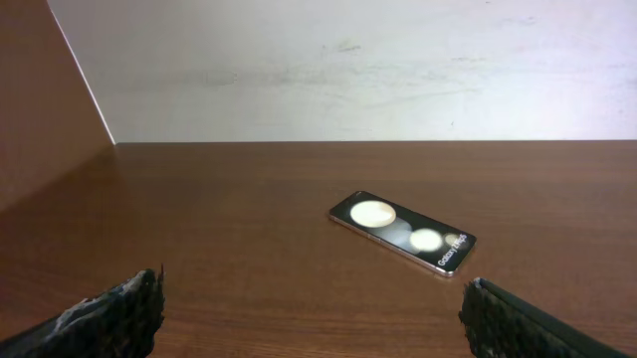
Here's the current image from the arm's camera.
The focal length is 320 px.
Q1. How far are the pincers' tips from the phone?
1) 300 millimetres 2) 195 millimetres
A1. 1

